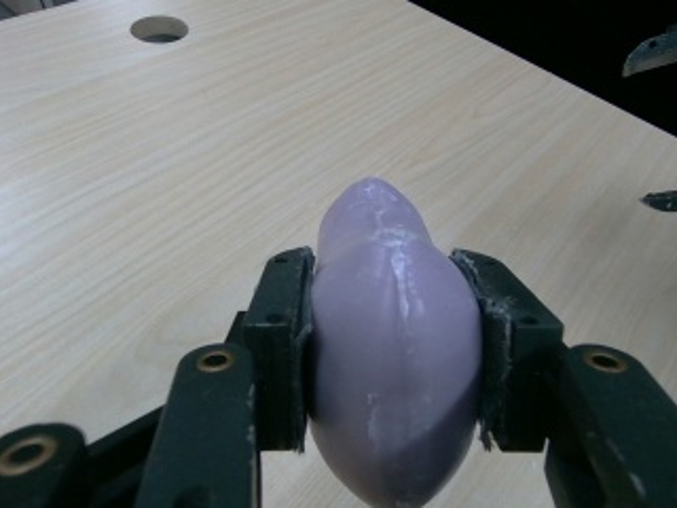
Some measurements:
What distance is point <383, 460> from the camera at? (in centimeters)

Point <383, 460> sits about 7.0 cm away.

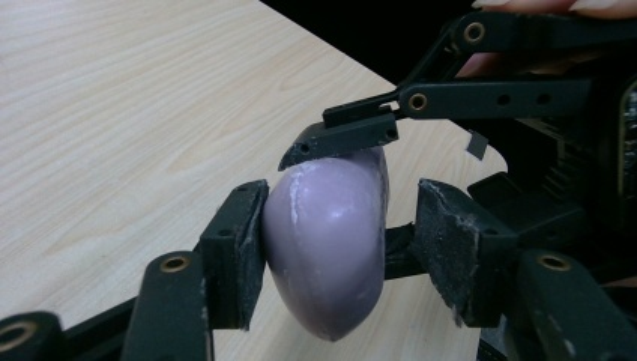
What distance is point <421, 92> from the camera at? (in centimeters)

Point <421, 92> sits about 9.5 cm away.

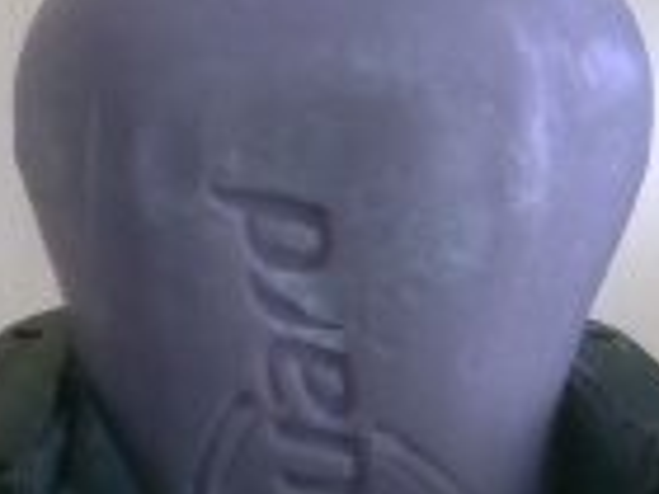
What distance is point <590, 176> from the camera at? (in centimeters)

Point <590, 176> sits about 7.0 cm away.

